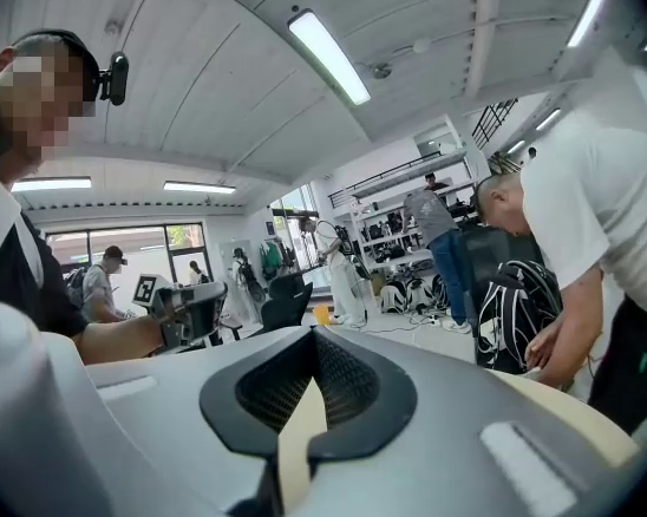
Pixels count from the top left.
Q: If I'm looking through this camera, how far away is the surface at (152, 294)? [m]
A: 0.238
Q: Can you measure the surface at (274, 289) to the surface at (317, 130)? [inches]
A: 94.3
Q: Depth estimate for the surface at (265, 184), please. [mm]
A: 3638
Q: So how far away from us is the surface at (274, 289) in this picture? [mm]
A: 1131
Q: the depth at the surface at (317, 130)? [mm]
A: 2251
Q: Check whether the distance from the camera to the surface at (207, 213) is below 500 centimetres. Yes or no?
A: yes
